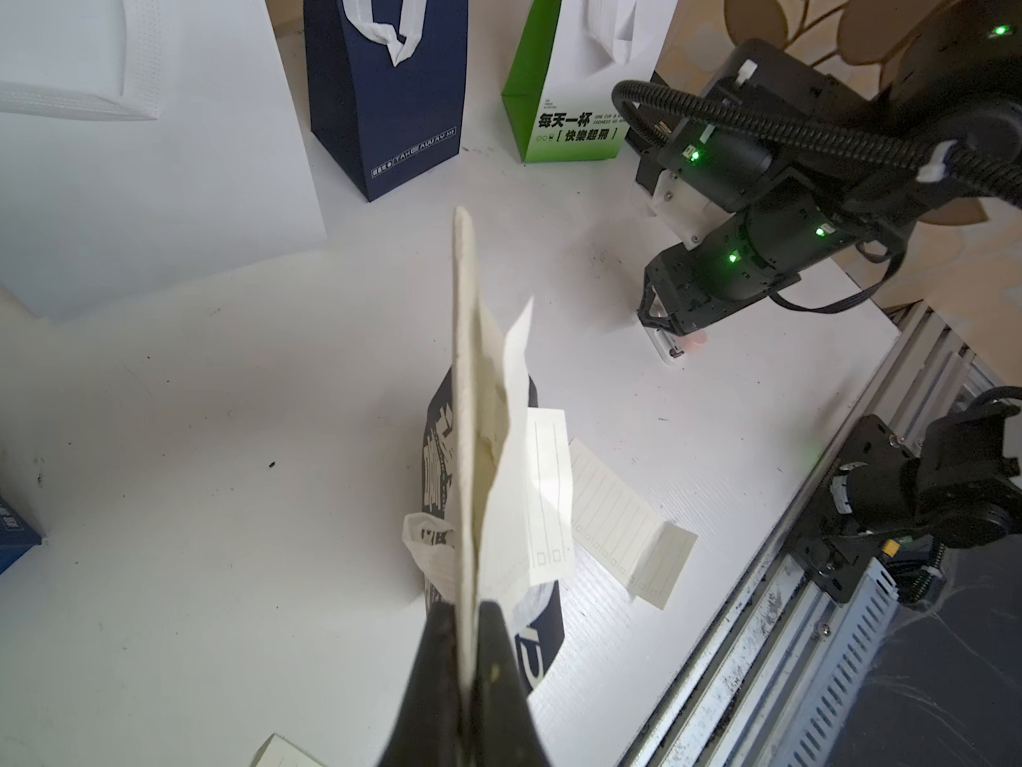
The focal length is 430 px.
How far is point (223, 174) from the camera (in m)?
0.318
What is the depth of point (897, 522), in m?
0.384
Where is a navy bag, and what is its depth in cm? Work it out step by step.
Pixel: (384, 107)
Edges: (310, 100), (463, 100)
Apparent span = 463 - 310 = 153 px
Real span ≈ 14.0 cm
Depth = focal length * real span / apparent span = 430 * 14.0 / 153 = 39.3 cm
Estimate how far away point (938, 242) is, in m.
0.522
